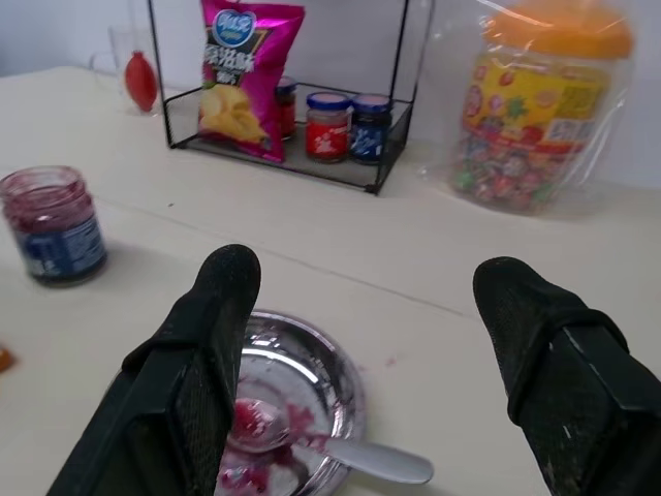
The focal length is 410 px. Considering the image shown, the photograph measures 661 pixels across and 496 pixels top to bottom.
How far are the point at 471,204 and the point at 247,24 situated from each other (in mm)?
358

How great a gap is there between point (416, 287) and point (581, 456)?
30.6 cm

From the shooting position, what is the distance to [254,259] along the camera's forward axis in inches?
4.06

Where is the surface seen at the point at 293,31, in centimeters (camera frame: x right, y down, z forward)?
(-4.0, -27.0, 50.5)

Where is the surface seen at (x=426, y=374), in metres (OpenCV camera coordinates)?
(0.070, 0.090, 0.283)

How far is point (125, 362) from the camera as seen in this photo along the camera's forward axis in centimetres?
6.6

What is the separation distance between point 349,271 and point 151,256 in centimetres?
18.4

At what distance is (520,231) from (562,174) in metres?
0.08

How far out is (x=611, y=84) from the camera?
42.0 cm

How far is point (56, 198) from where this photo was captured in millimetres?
297

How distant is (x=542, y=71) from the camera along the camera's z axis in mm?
410

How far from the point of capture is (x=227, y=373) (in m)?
0.08

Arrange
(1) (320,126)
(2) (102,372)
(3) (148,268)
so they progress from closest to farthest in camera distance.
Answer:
(2) (102,372) < (3) (148,268) < (1) (320,126)

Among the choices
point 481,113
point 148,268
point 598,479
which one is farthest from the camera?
point 481,113

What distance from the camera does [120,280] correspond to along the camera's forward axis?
340 mm

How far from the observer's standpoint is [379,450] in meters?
0.21

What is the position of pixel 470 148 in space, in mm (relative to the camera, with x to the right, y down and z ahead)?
(178, -121, 495)

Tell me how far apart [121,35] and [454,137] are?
54.1 centimetres

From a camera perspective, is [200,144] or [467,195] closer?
[467,195]

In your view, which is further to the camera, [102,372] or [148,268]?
[148,268]

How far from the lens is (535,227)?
47.4cm

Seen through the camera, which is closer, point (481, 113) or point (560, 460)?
point (560, 460)

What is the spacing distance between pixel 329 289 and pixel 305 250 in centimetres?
6.2
